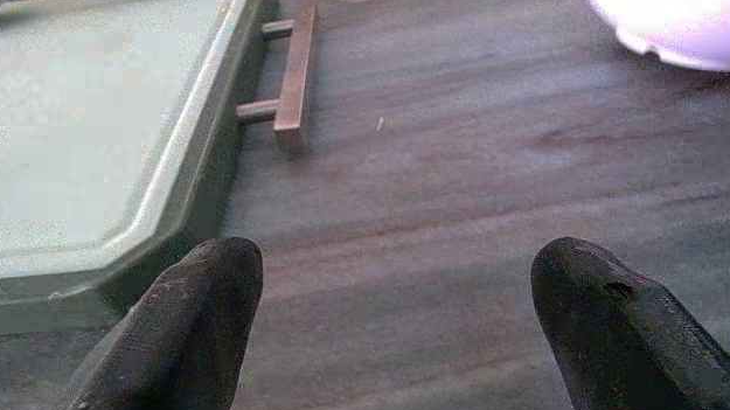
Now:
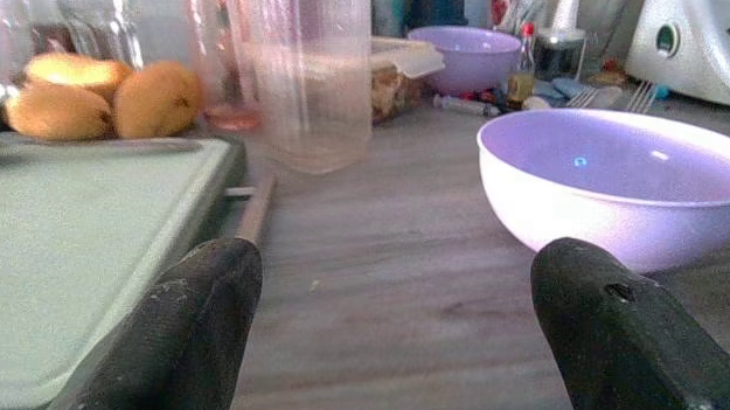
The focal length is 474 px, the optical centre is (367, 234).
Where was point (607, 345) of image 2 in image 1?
on the gripper
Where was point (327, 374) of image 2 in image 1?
[412, 218]
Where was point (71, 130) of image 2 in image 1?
out of view
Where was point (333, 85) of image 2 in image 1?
out of view
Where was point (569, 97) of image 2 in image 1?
out of view
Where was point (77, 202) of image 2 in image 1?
[98, 54]
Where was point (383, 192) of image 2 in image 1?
[444, 13]
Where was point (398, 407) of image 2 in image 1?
[501, 248]
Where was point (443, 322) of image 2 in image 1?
[540, 153]
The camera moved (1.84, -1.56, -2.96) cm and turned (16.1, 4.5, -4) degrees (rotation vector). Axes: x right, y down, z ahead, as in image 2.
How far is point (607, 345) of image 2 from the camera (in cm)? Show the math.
In image 1: it moves with the camera, so can't triangulate
Estimated depth ≈ 7.1 cm
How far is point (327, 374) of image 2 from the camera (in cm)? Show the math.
In image 1: (412, 218)
Lens distortion: small
Corrected for the turn = (412, 218) rotated by (-16.1, -4.5, 4) degrees = (372, 355)
Parallax in x = 372 − 327 = 45 px
Pixels from centre = 372 − 367 = 5 px
Depth = (focal length × move right − pixels from centre × move ahead) ÷ parallax = (474 × 1.84 − 5 × (-2.96)) ÷ 45 = (872.16 − (-14.8)) ÷ 45 = 886.96 ÷ 45 = 19.7 cm
